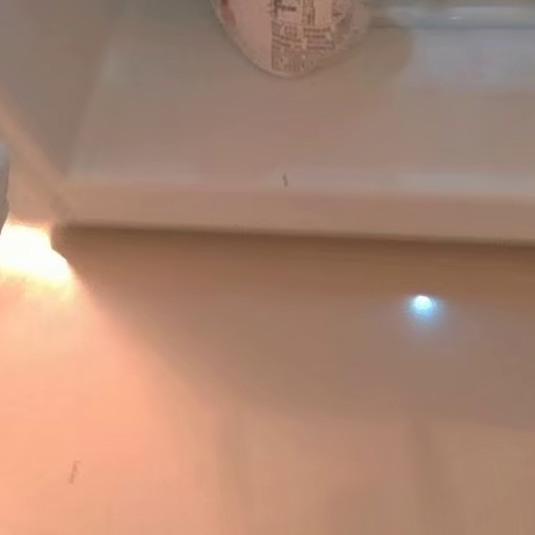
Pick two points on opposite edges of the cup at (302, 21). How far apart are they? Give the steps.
True span ≈ 4.8 cm
Opposite edges: (217, 17), (367, 25)
Span in pixels = √((367 - 217)² + (25 - 17)²) = 150 px
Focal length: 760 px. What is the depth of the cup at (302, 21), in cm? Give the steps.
Depth = focal length · true span / span in pixels = 760 · 4.8 / 150 = 24.3 cm
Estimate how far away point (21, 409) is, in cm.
27.5
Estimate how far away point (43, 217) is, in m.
0.282
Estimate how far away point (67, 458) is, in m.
0.265
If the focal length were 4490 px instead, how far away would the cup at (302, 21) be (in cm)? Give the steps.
Depth = focal length · true span / span in pixels = 4490 · 4.8 / 150 = 143.7 cm
